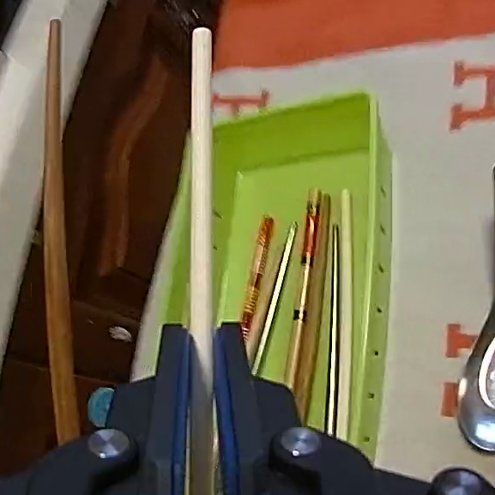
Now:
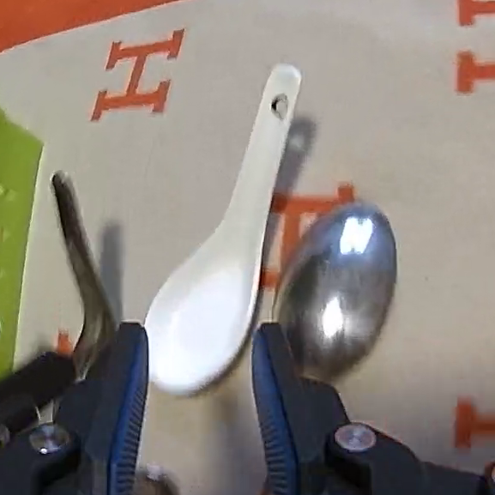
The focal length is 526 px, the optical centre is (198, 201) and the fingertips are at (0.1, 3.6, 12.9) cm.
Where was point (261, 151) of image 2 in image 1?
out of view
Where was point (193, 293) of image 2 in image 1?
out of view
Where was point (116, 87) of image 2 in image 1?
[471, 102]
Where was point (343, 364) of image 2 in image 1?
out of view
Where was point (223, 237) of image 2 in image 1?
out of view
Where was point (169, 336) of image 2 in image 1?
out of view
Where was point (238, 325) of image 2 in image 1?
out of view
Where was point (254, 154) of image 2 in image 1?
out of view
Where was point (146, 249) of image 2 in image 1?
out of view
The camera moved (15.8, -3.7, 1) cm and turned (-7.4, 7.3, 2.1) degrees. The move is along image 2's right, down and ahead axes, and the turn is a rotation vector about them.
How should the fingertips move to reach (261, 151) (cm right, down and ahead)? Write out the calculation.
In image 1: out of view, so can't triangulate
Estimated depth ≈ 18.3 cm
Right of the camera = (x - centre x) × depth / focal length = (261 - 198) × 18.3 / 526 = 2.2 cm
Down from the camera = (y - centre y) × depth / focal length = (151 - 201) × 18.3 / 526 = -1.7 cm
From the fingertips = (right, down, depth) - fingertips = (2.2, -1.7, 18.3) - (0.1, 3.6, 12.9) = (2.1, -5.3, 5.4) cm
Would closing now pinch that exact spot? no
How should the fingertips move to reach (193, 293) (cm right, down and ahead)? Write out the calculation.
In image 1: out of view, so can't triangulate
Estimated depth ≈ 19.7 cm
Right of the camera = (x - centre x) × depth / focal length = (193 - 198) × 19.7 / 526 = -0.2 cm
Down from the camera = (y - centre y) × depth / focal length = (293 - 201) × 19.7 / 526 = 3.4 cm
From the fingertips = (right, down, depth) - fingertips = (-0.2, 3.4, 19.7) - (0.1, 3.6, 12.9) = (-0.3, -0.2, 6.8) cm
Would closing now pinch that exact spot? no
